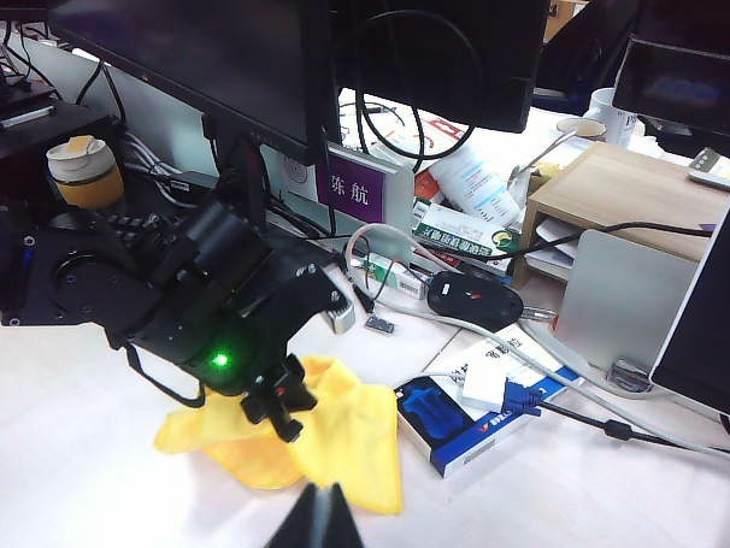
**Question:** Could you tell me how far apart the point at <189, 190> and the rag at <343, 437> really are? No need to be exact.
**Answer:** 20 inches.

